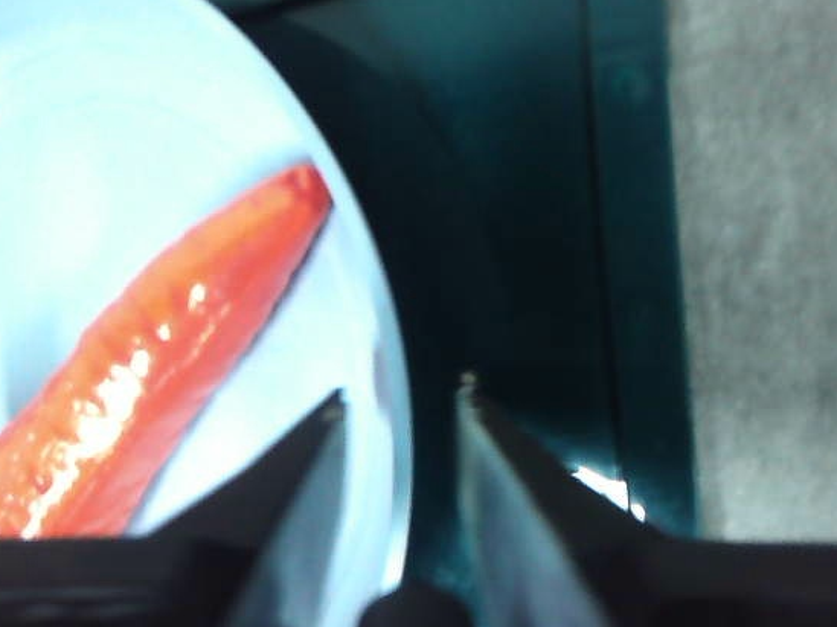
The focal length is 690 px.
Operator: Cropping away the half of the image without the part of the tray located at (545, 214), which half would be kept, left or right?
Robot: right
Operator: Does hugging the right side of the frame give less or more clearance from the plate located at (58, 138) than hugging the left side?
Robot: more
